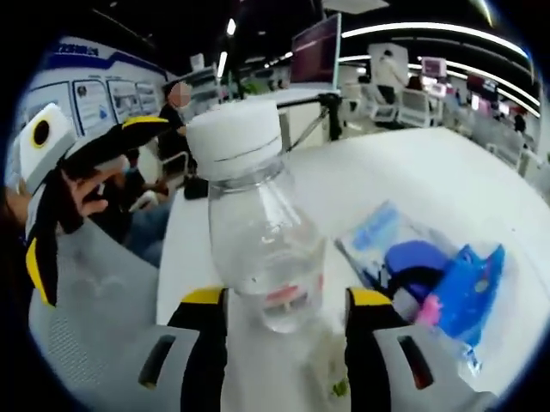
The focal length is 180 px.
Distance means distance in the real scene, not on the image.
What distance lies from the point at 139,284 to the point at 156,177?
1.627 m

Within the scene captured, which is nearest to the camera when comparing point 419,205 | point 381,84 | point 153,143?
point 419,205

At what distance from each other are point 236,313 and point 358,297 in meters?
0.134

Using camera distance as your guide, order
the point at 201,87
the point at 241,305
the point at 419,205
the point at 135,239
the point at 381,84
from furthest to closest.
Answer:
the point at 201,87
the point at 381,84
the point at 135,239
the point at 419,205
the point at 241,305

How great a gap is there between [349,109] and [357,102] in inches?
7.62

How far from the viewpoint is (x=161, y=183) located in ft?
4.656

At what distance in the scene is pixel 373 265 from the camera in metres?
0.178

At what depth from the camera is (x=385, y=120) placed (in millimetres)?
2147

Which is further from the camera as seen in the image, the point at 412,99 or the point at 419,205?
the point at 412,99

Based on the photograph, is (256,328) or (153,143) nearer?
(256,328)

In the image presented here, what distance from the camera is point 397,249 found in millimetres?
181

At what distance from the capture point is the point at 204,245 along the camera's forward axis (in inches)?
9.76

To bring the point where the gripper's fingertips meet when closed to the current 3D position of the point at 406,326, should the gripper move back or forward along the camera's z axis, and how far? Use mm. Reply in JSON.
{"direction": "back", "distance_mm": 75}

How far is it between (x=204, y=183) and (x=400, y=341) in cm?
39.4

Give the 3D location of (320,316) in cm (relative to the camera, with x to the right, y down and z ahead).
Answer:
(3.5, 10.3, 15.3)

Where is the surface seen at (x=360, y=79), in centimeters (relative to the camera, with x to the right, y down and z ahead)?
(116.1, -198.7, 207.6)

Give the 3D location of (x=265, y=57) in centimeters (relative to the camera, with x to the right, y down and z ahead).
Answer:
(-47.7, -381.5, 338.6)

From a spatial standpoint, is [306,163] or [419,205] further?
[306,163]

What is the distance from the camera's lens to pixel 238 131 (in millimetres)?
50

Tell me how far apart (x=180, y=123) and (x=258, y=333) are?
1.763 meters

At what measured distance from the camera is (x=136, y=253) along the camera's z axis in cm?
49.4

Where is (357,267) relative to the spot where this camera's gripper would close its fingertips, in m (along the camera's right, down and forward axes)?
(0.070, 0.009, 0.057)

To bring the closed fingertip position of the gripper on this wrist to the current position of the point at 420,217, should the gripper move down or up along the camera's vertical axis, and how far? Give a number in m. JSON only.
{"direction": "up", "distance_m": 0.043}

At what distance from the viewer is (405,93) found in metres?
1.648

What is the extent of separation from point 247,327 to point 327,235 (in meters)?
0.149

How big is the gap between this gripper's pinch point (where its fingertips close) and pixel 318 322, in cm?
6.0

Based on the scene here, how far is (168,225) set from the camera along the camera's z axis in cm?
30.0
